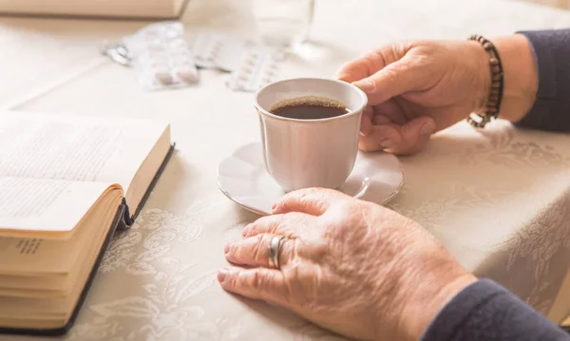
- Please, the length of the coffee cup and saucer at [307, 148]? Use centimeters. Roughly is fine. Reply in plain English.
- The object referred to as the coffee cup and saucer at [307, 148] is roughly 13 cm long.
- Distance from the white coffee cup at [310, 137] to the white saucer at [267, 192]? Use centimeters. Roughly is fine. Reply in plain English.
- A string stretched from the white saucer at [267, 192] to the white coffee cup at [310, 137] would measure 6 cm.
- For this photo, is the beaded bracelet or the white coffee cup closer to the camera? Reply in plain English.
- In the depth comparison of the beaded bracelet and the white coffee cup, the closer one is the white coffee cup.
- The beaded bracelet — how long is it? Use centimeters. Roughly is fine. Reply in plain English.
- Along its longest axis, the beaded bracelet measures 7 cm.
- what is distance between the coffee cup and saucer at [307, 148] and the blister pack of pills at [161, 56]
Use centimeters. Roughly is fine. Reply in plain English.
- The estimated distance from the blister pack of pills at [161, 56] to the coffee cup and saucer at [307, 148] is 30 cm.
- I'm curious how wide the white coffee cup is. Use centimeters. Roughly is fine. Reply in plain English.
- The width across the white coffee cup works out to 8 cm.
